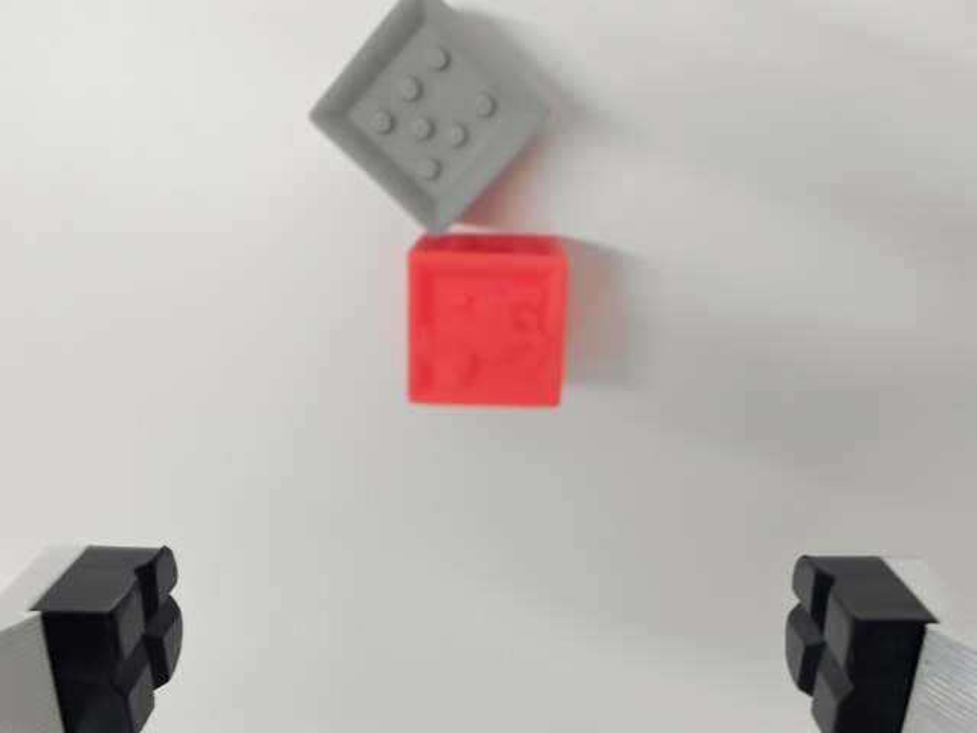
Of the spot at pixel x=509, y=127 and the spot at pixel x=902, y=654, the spot at pixel x=509, y=127 is lower.
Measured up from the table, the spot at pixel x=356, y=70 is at five centimetres.
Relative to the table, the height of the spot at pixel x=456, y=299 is five centimetres.
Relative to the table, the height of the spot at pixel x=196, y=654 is zero centimetres.
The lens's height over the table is thirty-one centimetres.
